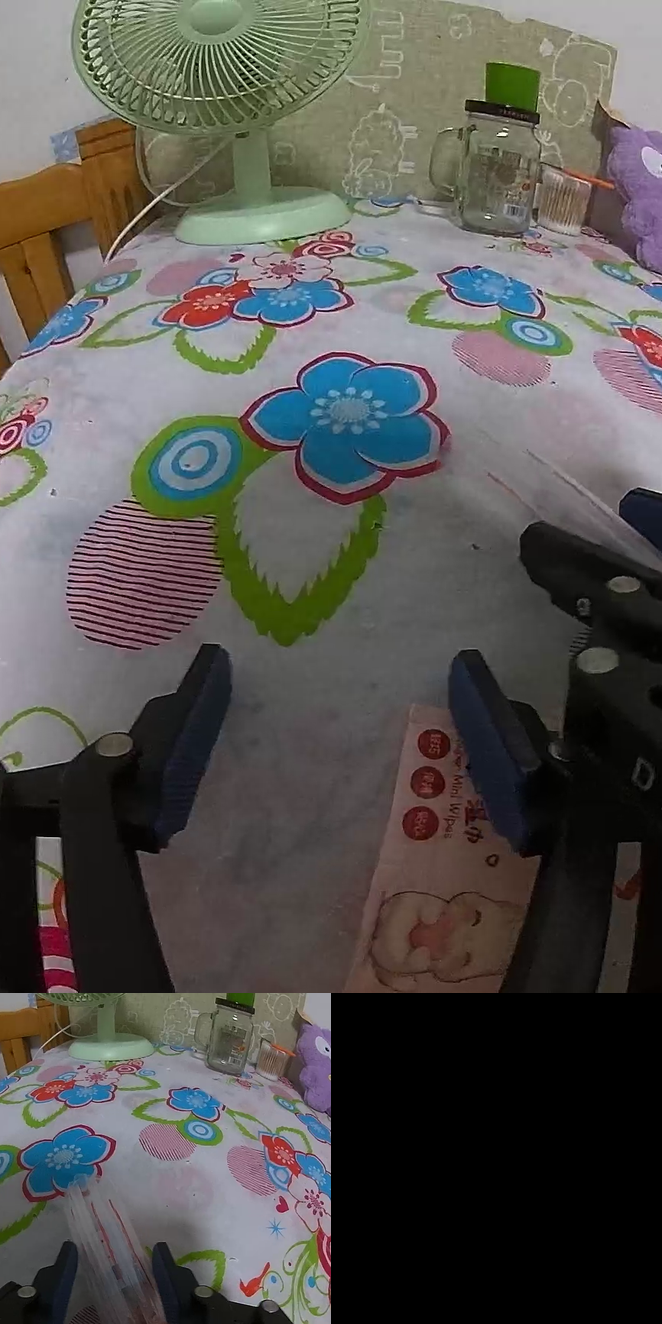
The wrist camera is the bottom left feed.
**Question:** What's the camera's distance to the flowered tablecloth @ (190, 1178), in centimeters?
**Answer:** 18.2 cm

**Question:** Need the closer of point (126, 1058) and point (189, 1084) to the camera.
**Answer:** point (189, 1084)

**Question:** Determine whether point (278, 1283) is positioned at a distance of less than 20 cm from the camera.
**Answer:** yes

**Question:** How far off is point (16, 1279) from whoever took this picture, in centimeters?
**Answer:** 9.9 cm

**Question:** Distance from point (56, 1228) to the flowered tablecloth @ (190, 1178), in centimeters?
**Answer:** 10.8 cm

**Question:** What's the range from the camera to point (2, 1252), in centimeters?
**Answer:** 10.8 cm

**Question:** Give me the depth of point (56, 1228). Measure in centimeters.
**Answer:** 13.1 cm

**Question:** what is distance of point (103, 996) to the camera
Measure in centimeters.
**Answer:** 28.2 cm

